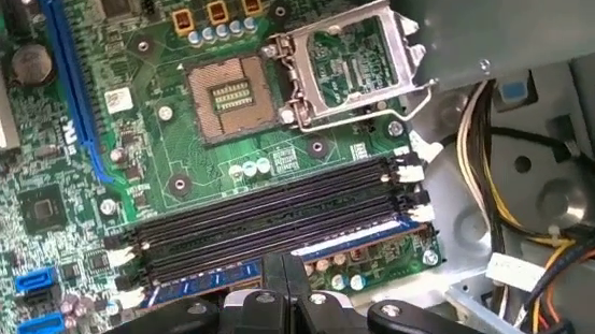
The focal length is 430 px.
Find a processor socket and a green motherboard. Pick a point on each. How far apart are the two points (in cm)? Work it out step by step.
Processor socket: pixel (225, 93), depth ≈ 22.3 cm
Green motherboard: pixel (156, 144), depth ≈ 22.2 cm
Offset across the image ≈ 4.5 cm
Depth offset = 22.3 - 22.2 = 0.1 cm
Total distance = sqrt(offset across the image^2 + depth offset^2) = sqrt(4.5^2 + 0.1^2) = 4.5 cm
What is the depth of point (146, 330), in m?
0.10
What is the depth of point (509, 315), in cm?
21.8
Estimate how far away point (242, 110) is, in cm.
22.3
